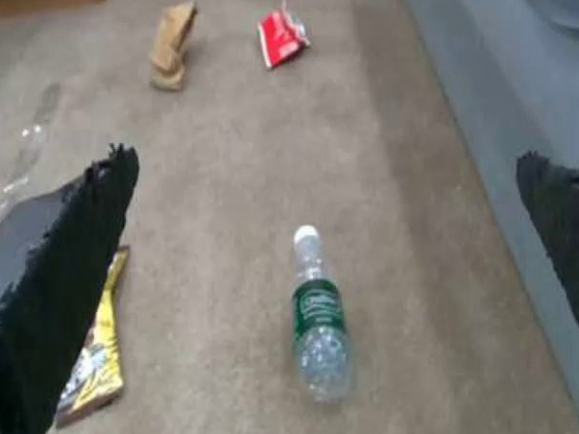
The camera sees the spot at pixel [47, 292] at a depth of 77 mm.
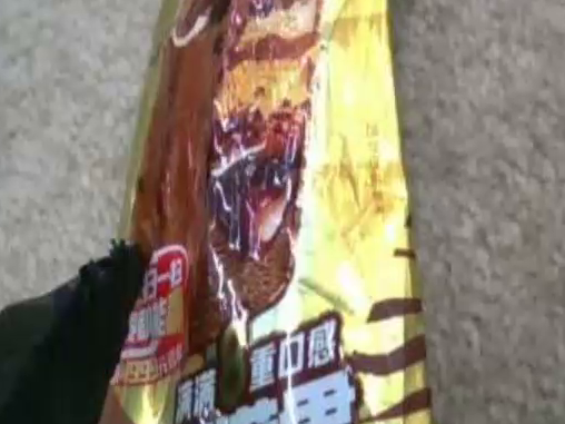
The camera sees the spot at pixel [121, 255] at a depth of 114 mm.
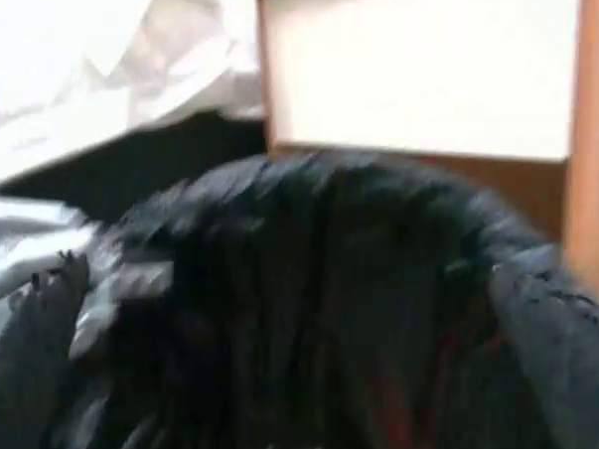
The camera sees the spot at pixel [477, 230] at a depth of 237 mm.
